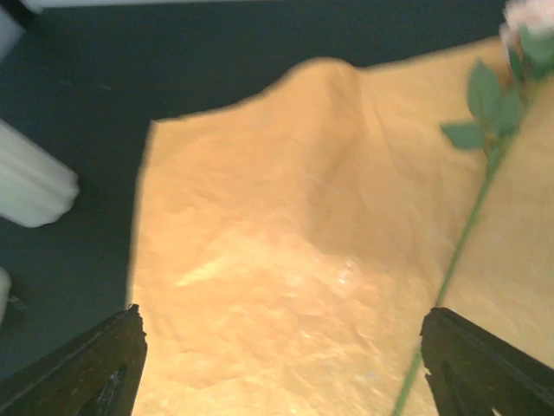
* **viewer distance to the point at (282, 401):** 26 centimeters.
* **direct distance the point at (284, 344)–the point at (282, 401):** 4 centimeters.
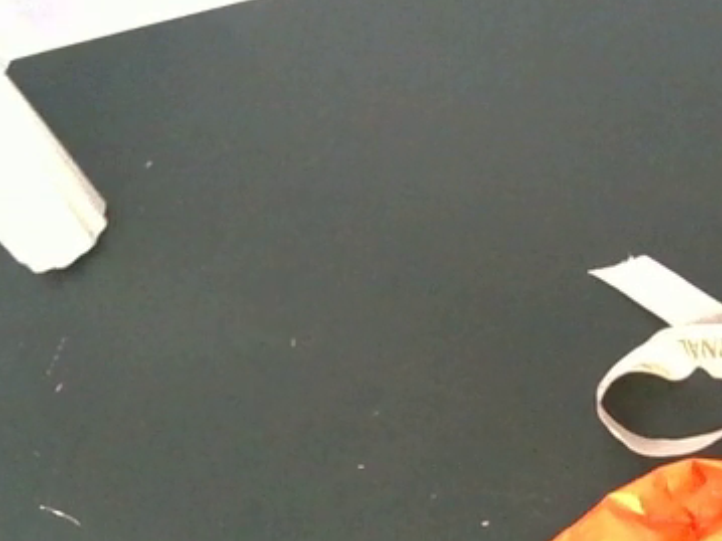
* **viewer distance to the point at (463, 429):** 41 centimeters.
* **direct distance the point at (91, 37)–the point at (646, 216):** 62 centimeters.
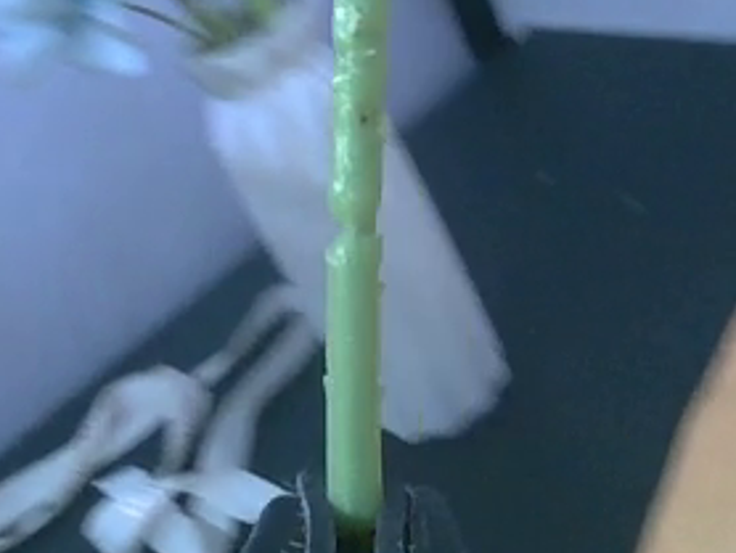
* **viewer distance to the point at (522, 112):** 80 centimeters.
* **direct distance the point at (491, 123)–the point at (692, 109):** 16 centimeters.
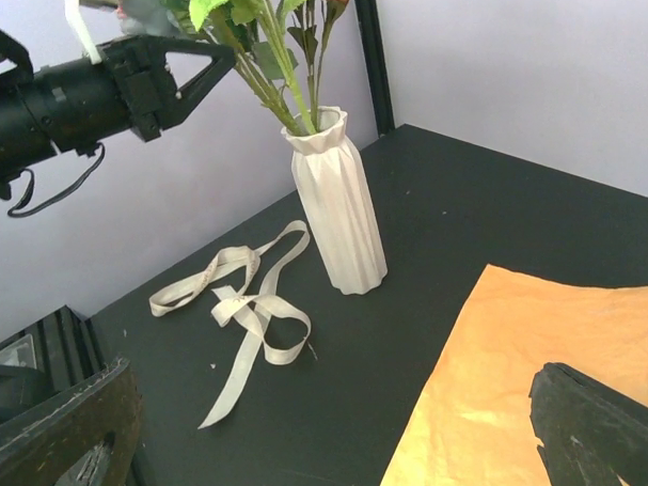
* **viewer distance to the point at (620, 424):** 7 centimeters.
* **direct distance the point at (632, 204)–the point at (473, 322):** 30 centimeters.
